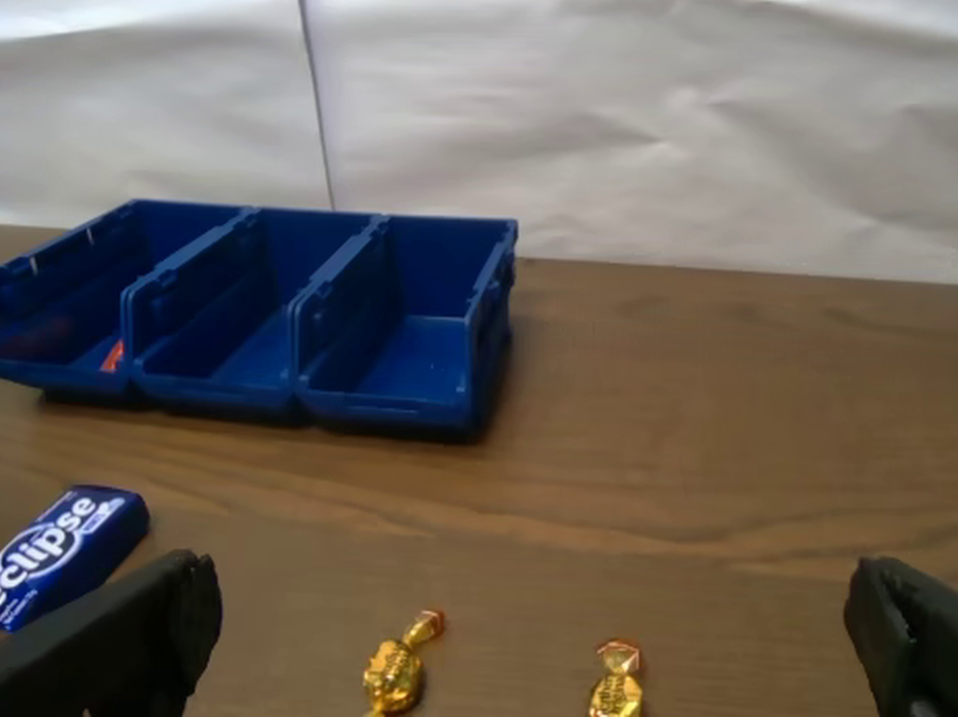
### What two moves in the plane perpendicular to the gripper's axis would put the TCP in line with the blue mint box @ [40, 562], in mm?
213 millimetres left and 139 millimetres down

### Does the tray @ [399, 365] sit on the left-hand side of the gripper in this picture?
yes

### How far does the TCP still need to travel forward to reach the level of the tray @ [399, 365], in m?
0.324 metres

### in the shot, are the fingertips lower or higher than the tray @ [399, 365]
lower

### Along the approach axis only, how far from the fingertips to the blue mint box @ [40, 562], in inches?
5.1 inches

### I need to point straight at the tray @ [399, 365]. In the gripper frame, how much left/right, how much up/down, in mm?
101 millimetres left and 153 millimetres down

